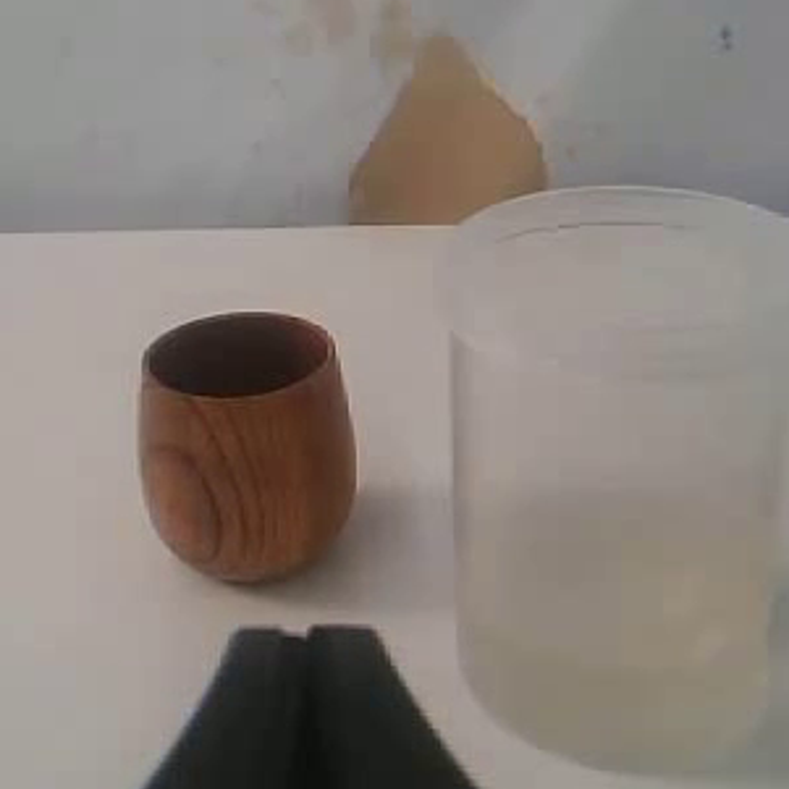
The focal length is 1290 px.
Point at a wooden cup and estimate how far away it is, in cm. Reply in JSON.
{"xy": [247, 441], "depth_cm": 40.4}
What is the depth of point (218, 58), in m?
0.688
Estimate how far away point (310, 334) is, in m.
0.439
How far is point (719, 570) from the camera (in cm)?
34.0
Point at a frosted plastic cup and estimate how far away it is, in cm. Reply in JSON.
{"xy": [627, 321], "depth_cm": 32.5}
